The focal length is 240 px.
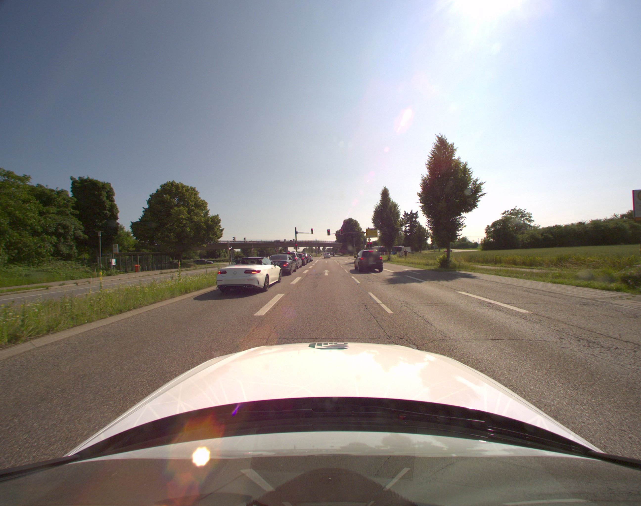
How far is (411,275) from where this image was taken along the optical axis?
587 inches

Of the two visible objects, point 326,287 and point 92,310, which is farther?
point 326,287

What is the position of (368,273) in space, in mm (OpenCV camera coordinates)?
(2998, 1508, 16719)

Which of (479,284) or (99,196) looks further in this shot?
(99,196)

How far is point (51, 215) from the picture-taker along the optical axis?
2700 cm

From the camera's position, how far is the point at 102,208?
106 ft

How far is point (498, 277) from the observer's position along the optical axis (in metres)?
13.0

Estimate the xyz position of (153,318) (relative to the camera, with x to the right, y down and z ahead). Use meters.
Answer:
(-4.10, 1.59, 5.75)

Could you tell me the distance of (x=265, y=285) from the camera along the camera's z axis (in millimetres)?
9481

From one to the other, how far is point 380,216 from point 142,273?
1312 inches

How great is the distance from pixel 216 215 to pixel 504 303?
141ft

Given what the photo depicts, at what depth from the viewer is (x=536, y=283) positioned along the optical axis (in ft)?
34.7

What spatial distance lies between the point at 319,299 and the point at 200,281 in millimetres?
6693

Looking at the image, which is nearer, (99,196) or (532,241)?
(99,196)

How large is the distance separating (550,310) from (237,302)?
8.46 meters

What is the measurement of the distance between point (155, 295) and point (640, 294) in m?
15.3

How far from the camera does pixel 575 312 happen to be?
18.9ft

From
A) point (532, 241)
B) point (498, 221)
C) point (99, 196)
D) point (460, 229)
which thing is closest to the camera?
point (460, 229)

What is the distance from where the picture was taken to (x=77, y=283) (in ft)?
60.4

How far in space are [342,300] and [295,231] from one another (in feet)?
140

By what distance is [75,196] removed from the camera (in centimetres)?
3064

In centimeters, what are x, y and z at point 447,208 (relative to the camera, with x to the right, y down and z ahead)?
(1040, -359, 2027)

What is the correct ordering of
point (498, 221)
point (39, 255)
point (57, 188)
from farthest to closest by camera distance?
point (498, 221) → point (57, 188) → point (39, 255)
